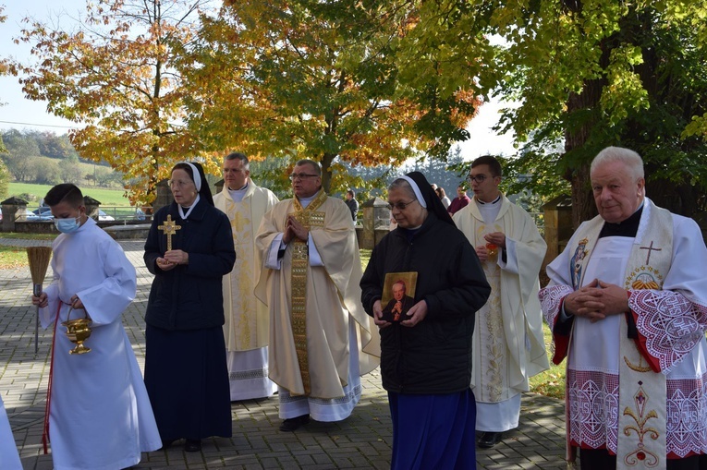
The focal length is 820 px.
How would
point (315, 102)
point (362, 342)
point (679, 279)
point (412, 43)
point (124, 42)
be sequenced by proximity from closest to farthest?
point (679, 279)
point (362, 342)
point (412, 43)
point (315, 102)
point (124, 42)

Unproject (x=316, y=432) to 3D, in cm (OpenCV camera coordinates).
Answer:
(-31, 165, 688)

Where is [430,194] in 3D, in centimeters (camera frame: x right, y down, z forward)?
(44, -23, 472)

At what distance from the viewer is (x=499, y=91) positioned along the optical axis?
1141cm

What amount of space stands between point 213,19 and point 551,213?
8.72 meters

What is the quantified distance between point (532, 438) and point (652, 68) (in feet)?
18.1

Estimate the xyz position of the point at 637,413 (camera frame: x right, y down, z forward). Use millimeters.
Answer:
(1371, 862, 3971)

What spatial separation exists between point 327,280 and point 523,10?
3469 millimetres

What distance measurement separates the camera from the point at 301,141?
18.6 meters

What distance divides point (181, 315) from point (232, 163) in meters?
2.44

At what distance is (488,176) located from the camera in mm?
6711

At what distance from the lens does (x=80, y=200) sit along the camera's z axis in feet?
18.2

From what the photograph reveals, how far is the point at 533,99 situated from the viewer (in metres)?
9.27

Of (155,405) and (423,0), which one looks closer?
(155,405)

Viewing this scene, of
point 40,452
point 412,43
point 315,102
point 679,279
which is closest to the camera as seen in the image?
point 679,279

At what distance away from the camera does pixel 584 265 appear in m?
4.26

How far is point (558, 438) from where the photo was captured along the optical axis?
6672mm

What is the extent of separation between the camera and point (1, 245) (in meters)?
28.6

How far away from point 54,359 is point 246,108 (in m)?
12.9

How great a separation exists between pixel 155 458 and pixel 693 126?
19.5 feet

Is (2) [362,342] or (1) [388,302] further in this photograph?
(2) [362,342]

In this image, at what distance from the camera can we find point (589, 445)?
411 cm

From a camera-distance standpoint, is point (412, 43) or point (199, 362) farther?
point (412, 43)
